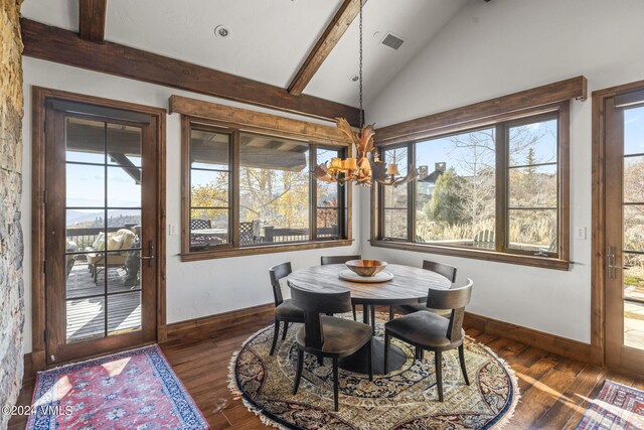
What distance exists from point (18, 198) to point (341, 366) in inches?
117

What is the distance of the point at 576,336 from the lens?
303 centimetres

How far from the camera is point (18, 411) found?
7.31 ft

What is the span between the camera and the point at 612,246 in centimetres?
284

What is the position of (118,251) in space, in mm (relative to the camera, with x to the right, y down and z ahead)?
(-2064, 367, 3225)

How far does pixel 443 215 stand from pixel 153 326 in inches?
146

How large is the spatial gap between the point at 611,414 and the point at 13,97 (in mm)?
4805

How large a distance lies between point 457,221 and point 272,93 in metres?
2.90

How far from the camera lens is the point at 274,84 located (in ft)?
13.6

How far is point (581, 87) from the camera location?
113 inches

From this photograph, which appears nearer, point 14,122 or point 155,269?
point 14,122

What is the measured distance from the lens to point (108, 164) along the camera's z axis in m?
3.16

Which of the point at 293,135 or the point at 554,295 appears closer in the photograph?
the point at 554,295

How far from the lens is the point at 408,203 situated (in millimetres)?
4656

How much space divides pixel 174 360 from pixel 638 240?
4291 millimetres

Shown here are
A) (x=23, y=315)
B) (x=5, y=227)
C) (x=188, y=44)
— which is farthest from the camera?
(x=188, y=44)

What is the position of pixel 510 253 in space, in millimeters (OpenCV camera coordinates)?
(2109, 427, 3559)

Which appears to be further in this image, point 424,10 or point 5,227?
point 424,10

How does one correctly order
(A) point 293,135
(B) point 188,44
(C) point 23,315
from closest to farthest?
1. (C) point 23,315
2. (B) point 188,44
3. (A) point 293,135

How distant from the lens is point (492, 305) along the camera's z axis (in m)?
3.62

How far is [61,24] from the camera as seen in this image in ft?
9.36

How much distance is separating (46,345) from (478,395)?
3689 millimetres

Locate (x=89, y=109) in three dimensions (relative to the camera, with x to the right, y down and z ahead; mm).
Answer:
(-2207, -1001, 3016)
